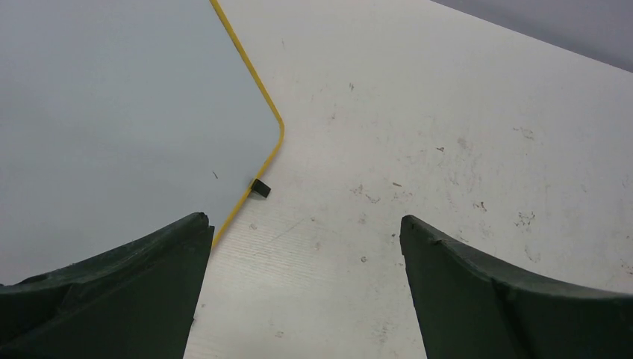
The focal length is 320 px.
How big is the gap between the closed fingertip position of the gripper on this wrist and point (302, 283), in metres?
0.237

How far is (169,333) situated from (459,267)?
0.311 ft

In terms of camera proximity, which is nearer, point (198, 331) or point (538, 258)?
point (198, 331)

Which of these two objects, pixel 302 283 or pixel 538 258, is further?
pixel 538 258

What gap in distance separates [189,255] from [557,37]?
2.405 feet

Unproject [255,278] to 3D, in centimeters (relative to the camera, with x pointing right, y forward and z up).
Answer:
(-6.6, 35.9, -10.5)

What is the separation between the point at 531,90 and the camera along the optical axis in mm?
531

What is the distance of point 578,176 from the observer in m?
0.490

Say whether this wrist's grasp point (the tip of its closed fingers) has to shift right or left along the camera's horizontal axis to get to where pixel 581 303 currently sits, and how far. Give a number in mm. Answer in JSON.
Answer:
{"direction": "right", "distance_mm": 45}

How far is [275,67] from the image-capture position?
45.1cm

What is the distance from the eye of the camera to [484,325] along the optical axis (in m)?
0.075

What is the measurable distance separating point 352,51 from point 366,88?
6.7 centimetres

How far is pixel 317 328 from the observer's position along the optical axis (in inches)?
13.95

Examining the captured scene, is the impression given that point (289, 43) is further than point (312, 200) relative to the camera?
Yes

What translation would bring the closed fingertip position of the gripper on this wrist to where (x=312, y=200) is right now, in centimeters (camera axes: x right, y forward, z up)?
(0.2, 25.0, -0.3)

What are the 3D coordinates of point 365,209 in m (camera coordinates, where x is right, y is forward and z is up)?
(0.064, 0.408, -0.033)

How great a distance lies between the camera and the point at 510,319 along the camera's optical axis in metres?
0.064

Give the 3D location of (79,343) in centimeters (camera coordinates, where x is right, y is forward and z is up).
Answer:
(-5.1, 6.9, -3.4)

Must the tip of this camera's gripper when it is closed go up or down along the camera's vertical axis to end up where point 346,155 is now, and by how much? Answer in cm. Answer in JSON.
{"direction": "up", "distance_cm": 5.4}

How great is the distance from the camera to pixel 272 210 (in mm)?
387

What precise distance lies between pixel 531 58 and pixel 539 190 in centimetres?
24.6

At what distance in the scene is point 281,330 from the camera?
0.347 meters

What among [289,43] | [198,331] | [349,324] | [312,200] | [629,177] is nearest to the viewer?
[198,331]

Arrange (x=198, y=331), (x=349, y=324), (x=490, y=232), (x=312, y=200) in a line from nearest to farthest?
(x=198, y=331) → (x=349, y=324) → (x=312, y=200) → (x=490, y=232)

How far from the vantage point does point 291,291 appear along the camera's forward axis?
0.362 m

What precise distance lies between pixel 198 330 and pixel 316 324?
124 millimetres

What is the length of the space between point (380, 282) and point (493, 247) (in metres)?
0.167
